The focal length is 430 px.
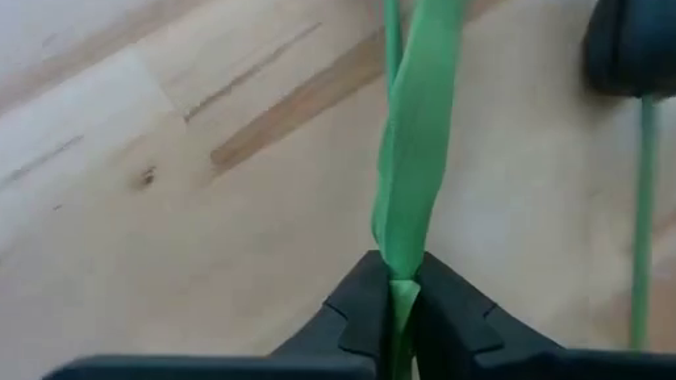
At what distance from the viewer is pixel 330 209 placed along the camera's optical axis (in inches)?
4.78

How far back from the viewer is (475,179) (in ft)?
0.413

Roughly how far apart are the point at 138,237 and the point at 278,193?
0.127ft

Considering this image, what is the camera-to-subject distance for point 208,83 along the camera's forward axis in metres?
0.122

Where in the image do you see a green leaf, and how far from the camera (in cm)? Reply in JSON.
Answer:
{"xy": [400, 264], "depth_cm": 9.4}

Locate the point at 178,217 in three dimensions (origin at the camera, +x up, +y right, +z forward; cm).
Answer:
(-0.8, -4.3, 11.8)

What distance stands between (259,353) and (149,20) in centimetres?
9.7

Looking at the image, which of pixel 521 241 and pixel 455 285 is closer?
pixel 455 285

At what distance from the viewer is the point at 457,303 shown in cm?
7.5

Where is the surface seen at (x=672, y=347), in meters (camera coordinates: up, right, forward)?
(-0.050, 0.106, 0.127)

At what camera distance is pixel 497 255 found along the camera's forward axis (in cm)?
12.4

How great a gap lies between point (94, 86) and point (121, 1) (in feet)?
0.082

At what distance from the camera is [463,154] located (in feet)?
0.414

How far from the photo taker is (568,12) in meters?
0.133

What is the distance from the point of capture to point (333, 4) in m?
0.127

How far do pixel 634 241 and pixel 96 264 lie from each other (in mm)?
158
